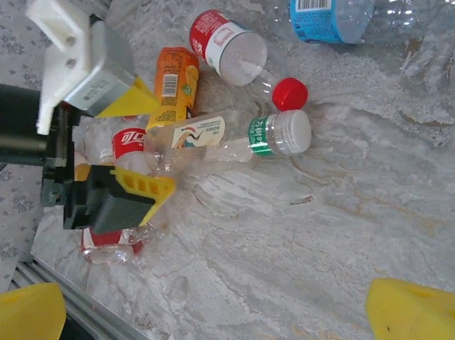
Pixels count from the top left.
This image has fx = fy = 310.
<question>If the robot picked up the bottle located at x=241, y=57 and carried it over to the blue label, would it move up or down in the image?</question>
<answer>up</answer>
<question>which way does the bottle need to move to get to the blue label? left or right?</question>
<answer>right</answer>
